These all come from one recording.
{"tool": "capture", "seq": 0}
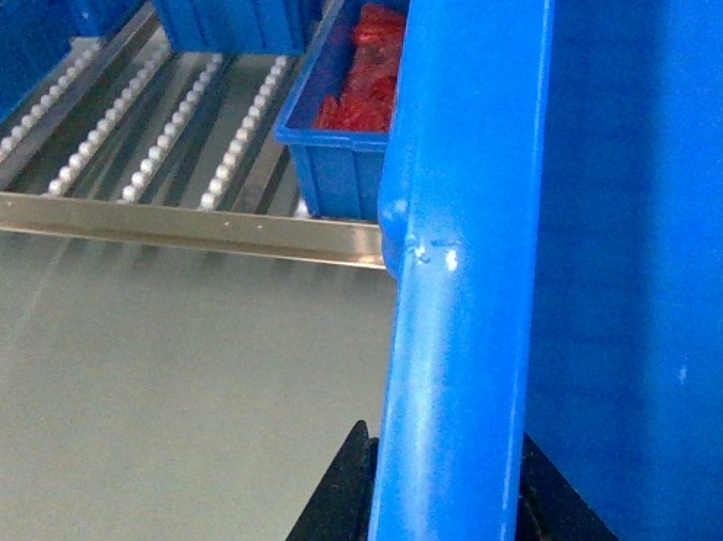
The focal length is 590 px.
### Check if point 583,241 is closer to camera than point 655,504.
No

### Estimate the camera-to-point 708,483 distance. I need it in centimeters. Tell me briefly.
That's 19.1 cm.

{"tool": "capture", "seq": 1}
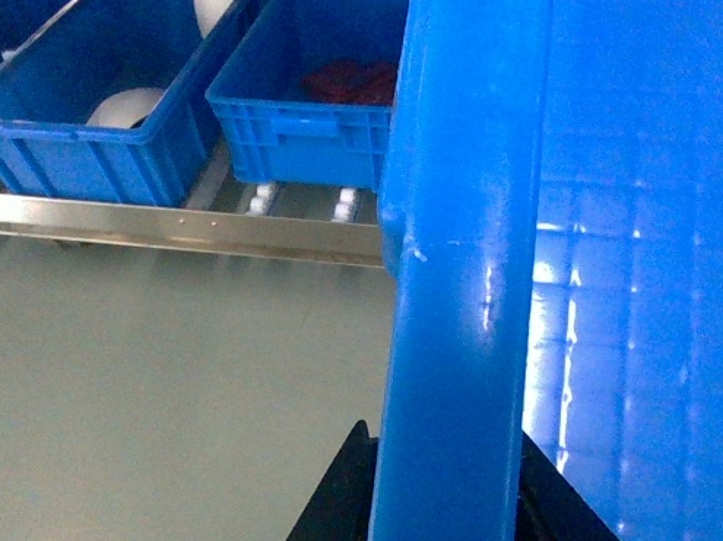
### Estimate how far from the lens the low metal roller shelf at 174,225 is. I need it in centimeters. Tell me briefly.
The low metal roller shelf at 174,225 sits about 97.0 cm away.

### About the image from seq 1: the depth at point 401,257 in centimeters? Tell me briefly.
Roughly 7.5 cm.

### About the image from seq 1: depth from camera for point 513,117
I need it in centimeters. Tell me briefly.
That's 7.7 cm.

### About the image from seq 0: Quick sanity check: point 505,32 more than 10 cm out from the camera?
No

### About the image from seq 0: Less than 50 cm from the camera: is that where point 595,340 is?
Yes

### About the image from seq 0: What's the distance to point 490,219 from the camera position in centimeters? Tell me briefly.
Its depth is about 7.1 cm.

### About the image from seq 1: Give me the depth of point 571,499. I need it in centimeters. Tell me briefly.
That's 7.2 cm.

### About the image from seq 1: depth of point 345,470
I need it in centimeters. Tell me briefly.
It's about 7.7 cm away.

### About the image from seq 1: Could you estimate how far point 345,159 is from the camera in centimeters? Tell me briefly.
92.5 cm or so.

